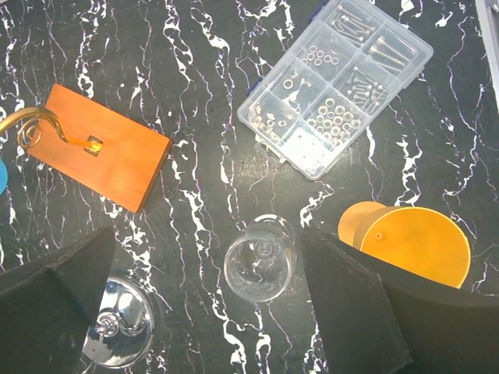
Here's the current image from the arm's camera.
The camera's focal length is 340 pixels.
What's the lateral misalignment of the wood block relative to the jaws? 0.133 m left.
Forward gap along the tool axis between gripper tips and the wood block? 0.260 m.
